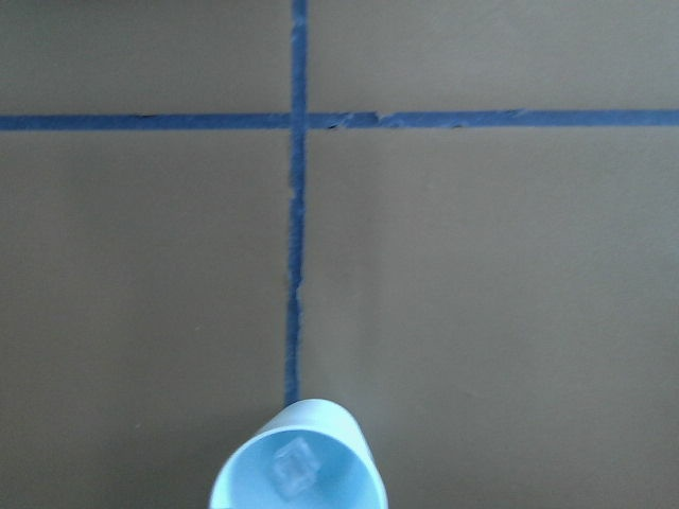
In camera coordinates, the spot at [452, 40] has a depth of 29.8 cm.
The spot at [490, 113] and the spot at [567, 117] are 4.6 cm apart.
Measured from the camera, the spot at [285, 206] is 30.0 cm away.
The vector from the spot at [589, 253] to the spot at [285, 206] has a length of 18.4 cm.
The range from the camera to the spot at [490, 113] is 29.7 cm.
